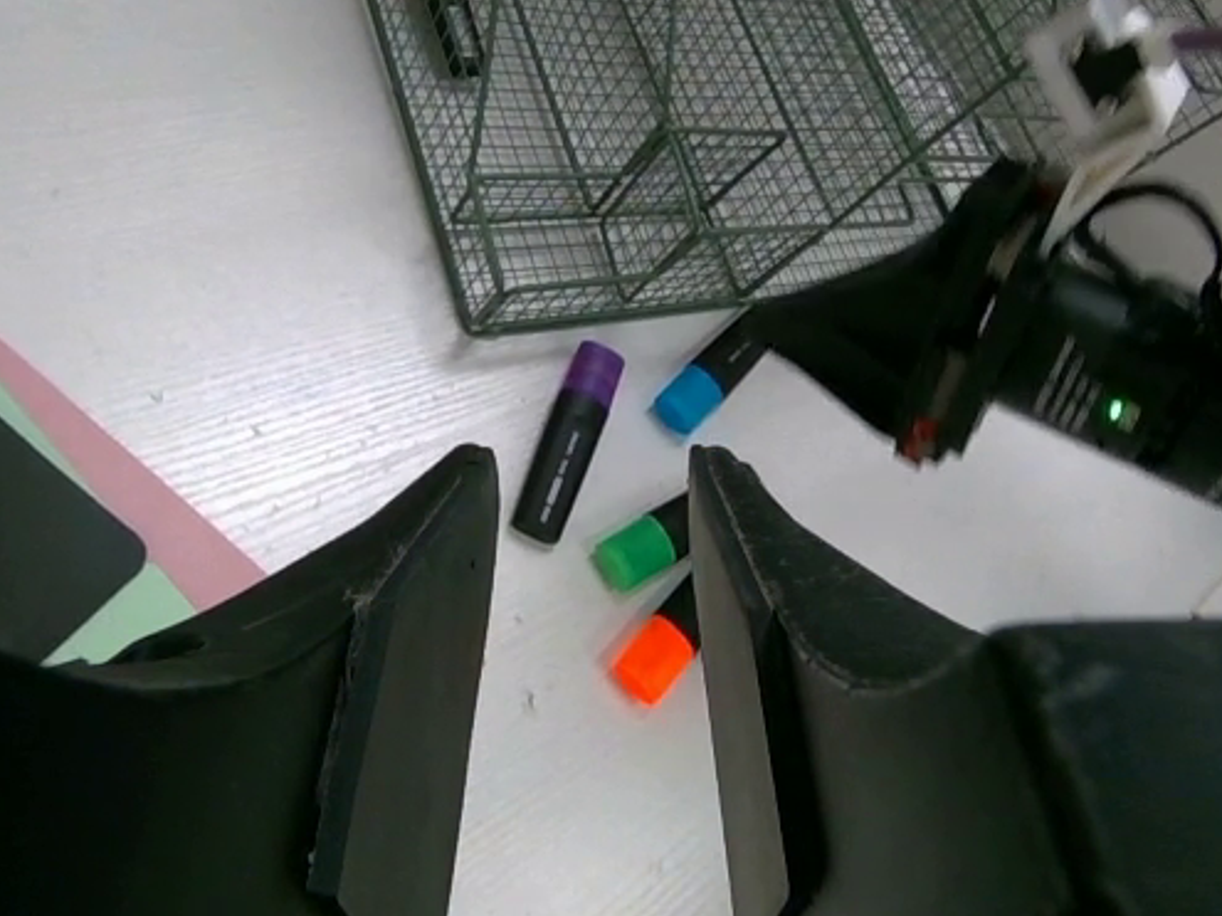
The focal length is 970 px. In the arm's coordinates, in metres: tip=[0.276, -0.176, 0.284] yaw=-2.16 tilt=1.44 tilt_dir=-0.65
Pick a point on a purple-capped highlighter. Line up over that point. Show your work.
Purple-capped highlighter: at (581, 411)
Going straight down, the gripper lands at: (287, 738)
Offset right in the picture ≈ 0.108 m
Offset up in the picture ≈ 0.154 m
Picture right, in the arm's axes = (cos(yaw), sin(yaw)) = (cos(-2.16), sin(-2.16)) = (-0.556, -0.831)
Picture up, in the arm's axes = (-sin(yaw), cos(yaw)) = (0.831, -0.556)
Move = offset right · picture right + offset up · picture up = 0.108 · (-0.556, -0.831) + 0.154 · (0.831, -0.556) = (0.068, -0.175) m
Target = tip + move = (0.276, -0.176) + (0.068, -0.175) = (0.344, -0.351) m
Length of the move = √(0.068² + (-0.175)²) = 0.188 m
Already lined up (within 0.02 m)? 0.188 ≥ 0.02, so no
